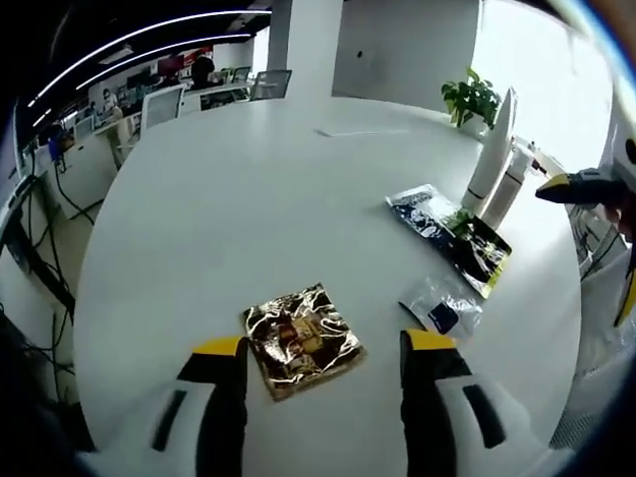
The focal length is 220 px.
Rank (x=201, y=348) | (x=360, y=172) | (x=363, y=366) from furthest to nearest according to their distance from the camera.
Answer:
(x=360, y=172)
(x=363, y=366)
(x=201, y=348)

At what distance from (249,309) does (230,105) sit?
0.88 metres

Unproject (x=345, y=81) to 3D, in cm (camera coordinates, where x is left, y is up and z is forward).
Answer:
(-42.7, 254.9, 279.8)

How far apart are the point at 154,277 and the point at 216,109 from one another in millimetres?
788

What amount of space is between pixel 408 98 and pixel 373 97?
58.6 cm

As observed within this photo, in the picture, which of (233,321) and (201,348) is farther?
(233,321)

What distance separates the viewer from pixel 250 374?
10.6cm

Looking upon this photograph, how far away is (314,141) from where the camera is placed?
1.220 feet

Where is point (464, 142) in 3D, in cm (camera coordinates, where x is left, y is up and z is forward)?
(-52.4, 34.3, 58.2)

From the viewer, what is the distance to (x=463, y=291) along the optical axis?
154mm

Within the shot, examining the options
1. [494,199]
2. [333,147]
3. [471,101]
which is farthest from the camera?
[471,101]

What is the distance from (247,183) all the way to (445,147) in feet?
1.66

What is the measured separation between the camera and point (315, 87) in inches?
94.06

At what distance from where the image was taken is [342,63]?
2.64m

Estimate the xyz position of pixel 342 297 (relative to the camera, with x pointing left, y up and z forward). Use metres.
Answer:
(-0.017, -0.043, 0.151)

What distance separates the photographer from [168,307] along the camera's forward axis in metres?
0.13

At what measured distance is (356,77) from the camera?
2620mm

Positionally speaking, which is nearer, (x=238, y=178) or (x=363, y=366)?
(x=363, y=366)

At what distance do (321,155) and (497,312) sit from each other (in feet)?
1.05

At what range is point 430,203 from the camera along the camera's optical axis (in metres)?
0.24

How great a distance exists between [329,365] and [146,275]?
17.1 cm

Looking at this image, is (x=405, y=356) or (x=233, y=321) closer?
(x=405, y=356)

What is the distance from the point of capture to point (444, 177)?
31.7 centimetres
